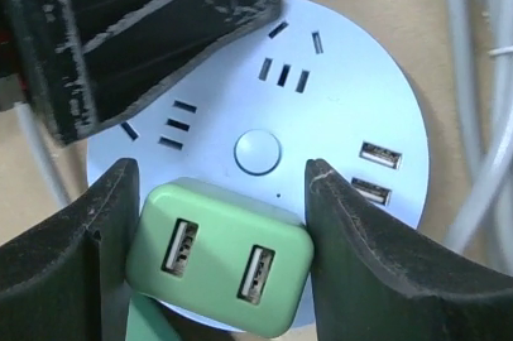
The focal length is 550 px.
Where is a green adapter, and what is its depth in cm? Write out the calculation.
Position in the image: (220, 251)
Endpoints: (138, 227), (304, 283)
Span in pixels = √((304 − 138)² + (283 − 227)²) = 175 px
True span ≈ 3.7 cm
Distance from the camera = focal length × true span ÷ span in pixels = 550 × 3.7 ÷ 175 = 11.6 cm
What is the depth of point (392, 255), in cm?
8.2
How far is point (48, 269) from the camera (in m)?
0.076
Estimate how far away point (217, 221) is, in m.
0.114
